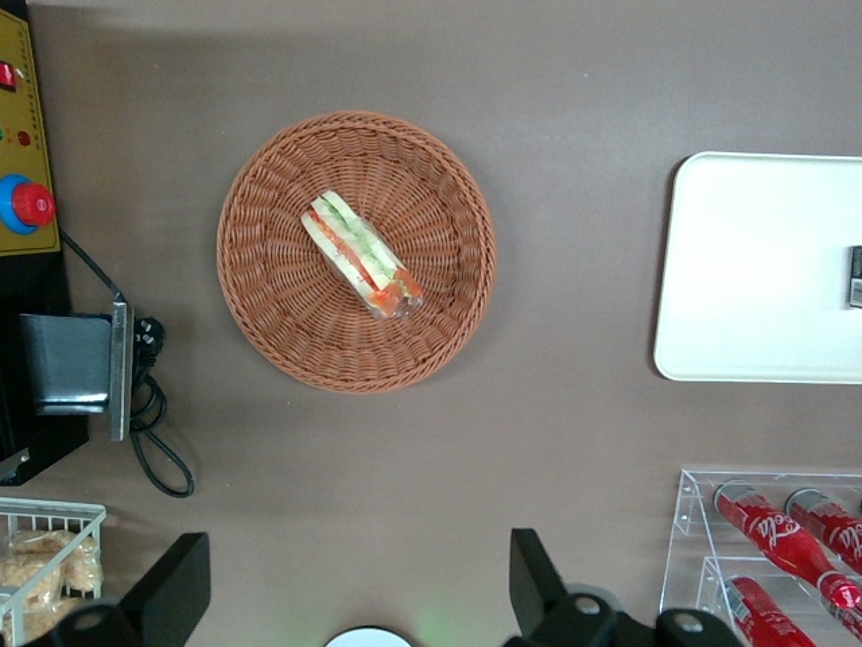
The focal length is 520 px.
the basket broader than 20 in
Yes or no?
No.
How much distance separates the camera from the basket, in inches? Digits only.
23.3
